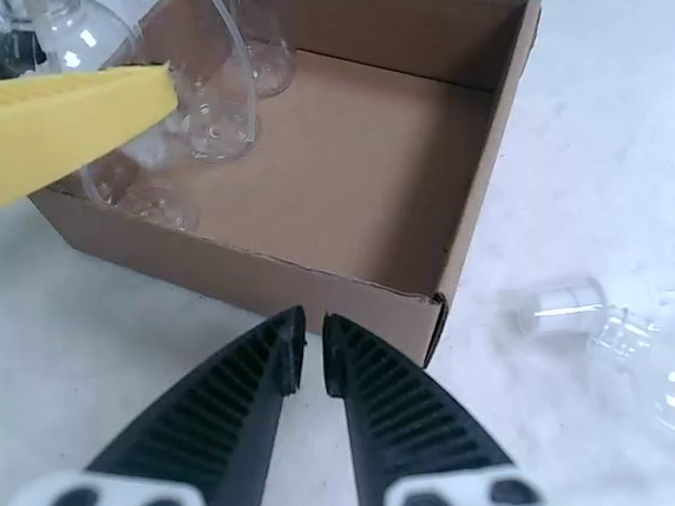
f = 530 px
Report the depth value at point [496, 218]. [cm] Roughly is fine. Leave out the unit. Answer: 23
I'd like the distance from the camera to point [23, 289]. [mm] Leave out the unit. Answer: 214
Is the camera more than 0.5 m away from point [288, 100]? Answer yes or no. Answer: no
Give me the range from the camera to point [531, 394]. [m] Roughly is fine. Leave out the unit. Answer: 0.19
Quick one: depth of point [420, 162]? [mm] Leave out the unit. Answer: 245
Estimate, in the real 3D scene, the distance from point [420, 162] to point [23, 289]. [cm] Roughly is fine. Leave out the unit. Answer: 18
